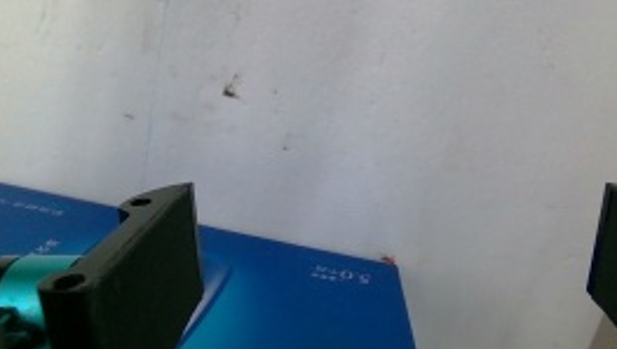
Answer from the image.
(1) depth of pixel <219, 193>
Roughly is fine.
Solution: 12 inches
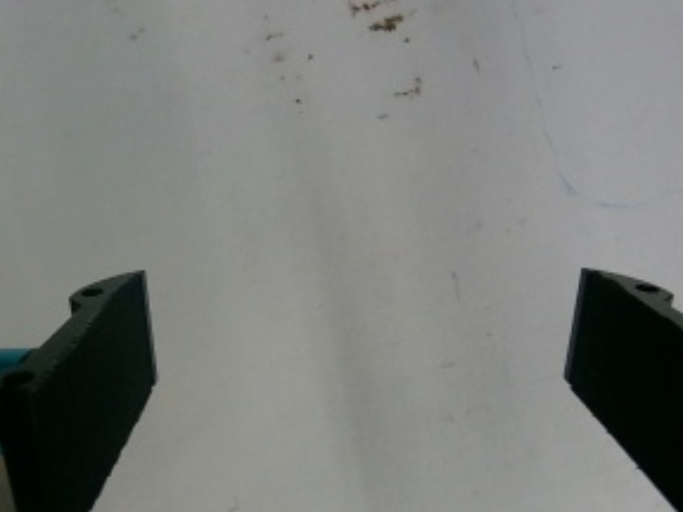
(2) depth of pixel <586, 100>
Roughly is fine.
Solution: 10 inches
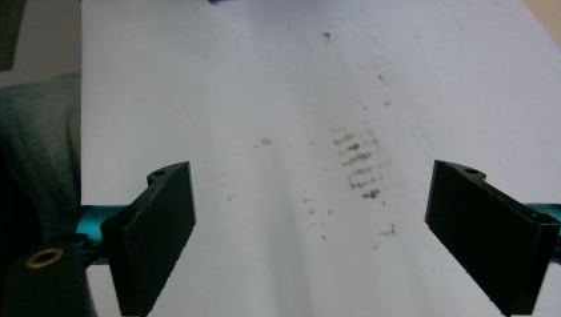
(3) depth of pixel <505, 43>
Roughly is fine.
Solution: 13 inches
